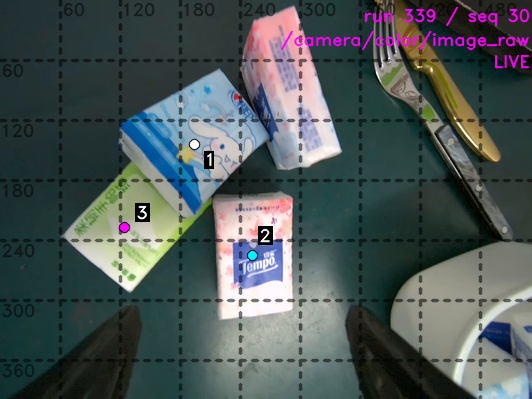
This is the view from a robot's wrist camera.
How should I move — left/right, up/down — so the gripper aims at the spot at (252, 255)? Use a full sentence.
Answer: Depth aside, aligning with the spot at (252, 255) needs a move of 0.4 cm right and 0.1 cm up.
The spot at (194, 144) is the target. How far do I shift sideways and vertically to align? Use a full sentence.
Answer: The horizontal and vertical correction to target the spot at (194, 144) is 2.6 cm left and 5.7 cm up.
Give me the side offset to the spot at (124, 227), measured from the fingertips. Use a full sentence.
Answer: Lining my fingers up with the spot at (124, 227) takes a sideways move of 7.1 cm left.
